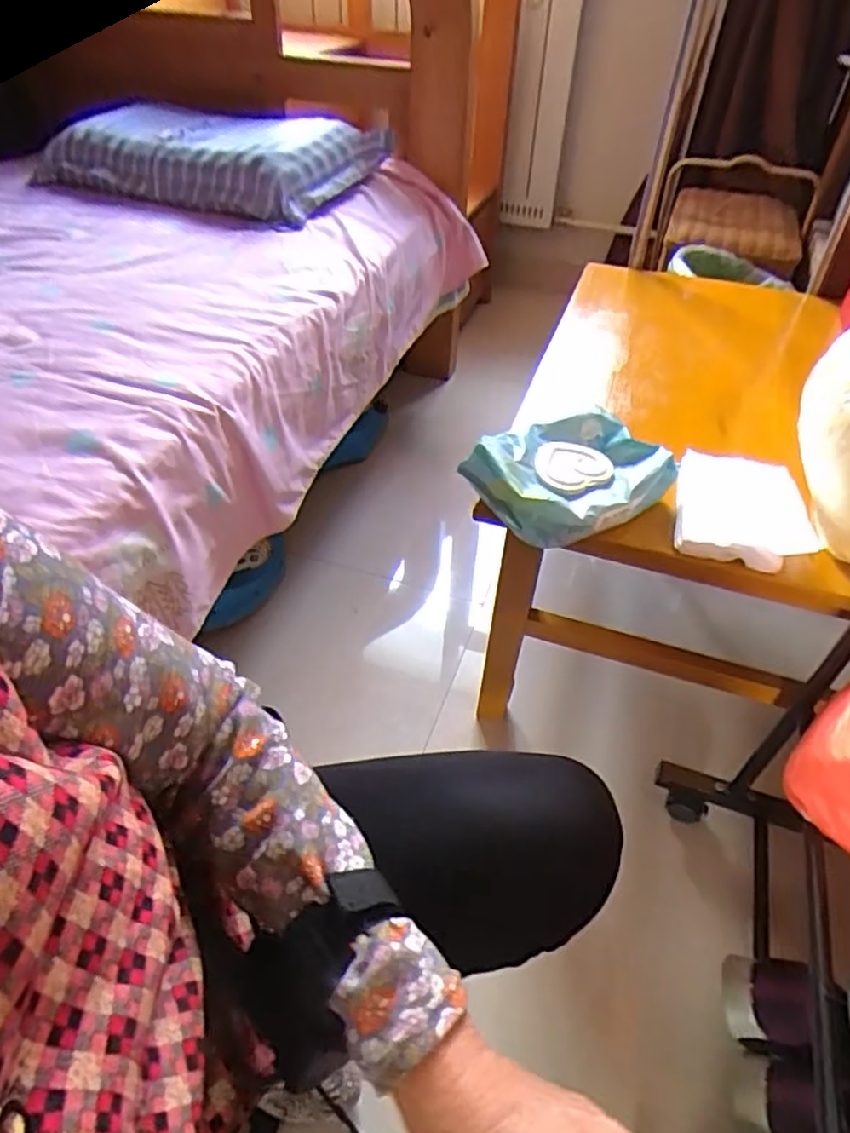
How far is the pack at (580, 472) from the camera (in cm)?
70.4
